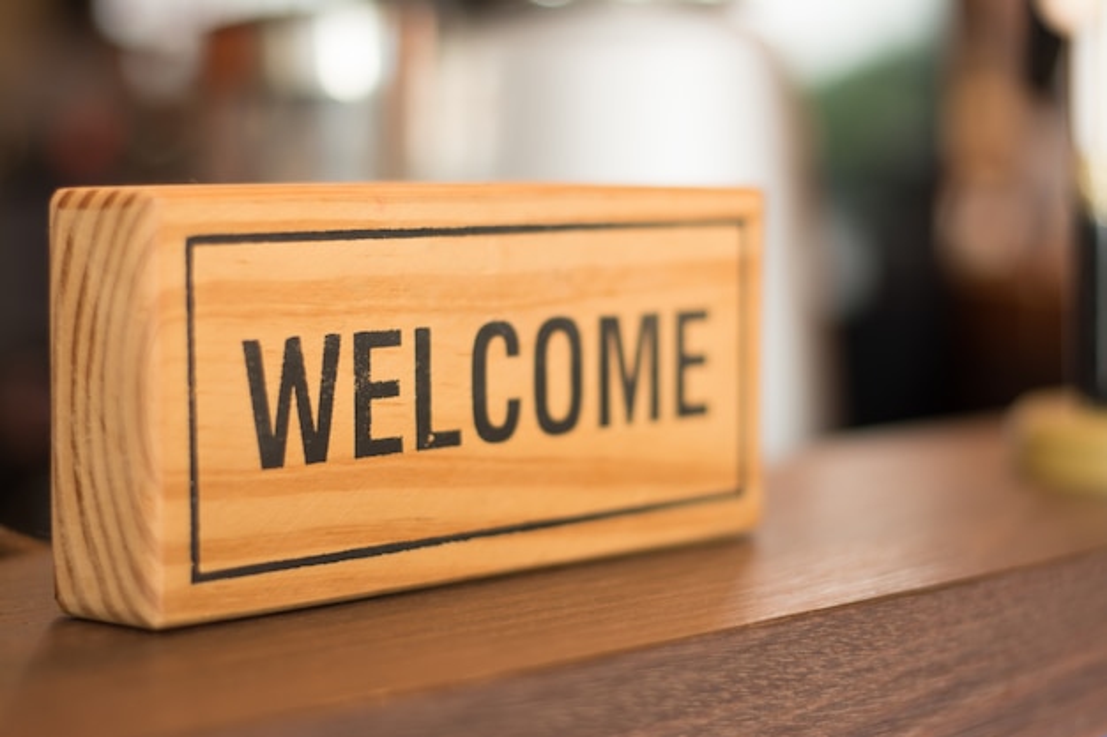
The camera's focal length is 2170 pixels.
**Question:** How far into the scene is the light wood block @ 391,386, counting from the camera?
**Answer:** Estimated at 506 mm.

